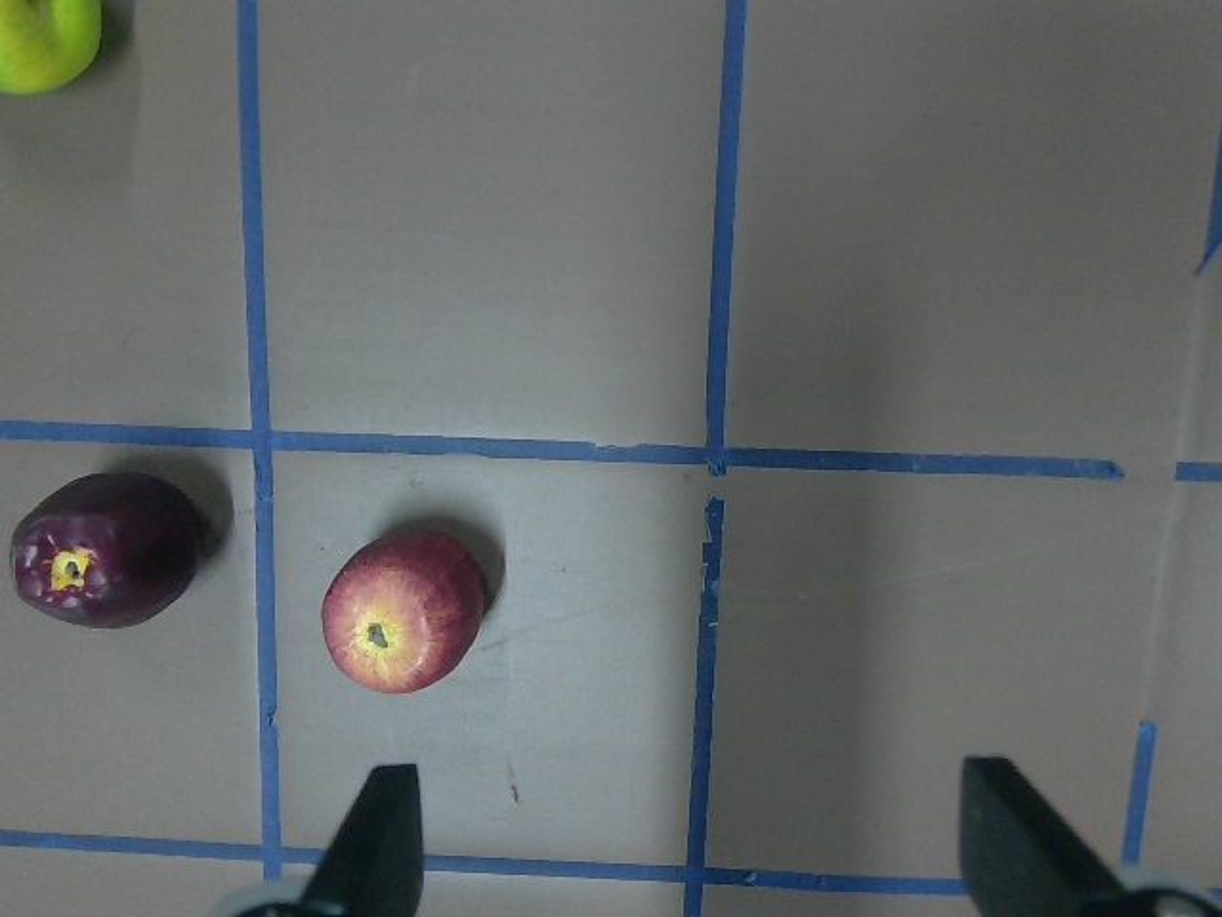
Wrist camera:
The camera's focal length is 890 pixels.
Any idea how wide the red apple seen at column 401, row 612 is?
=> 8.3 centimetres
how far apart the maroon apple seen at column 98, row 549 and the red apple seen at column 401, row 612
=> 14.1 centimetres
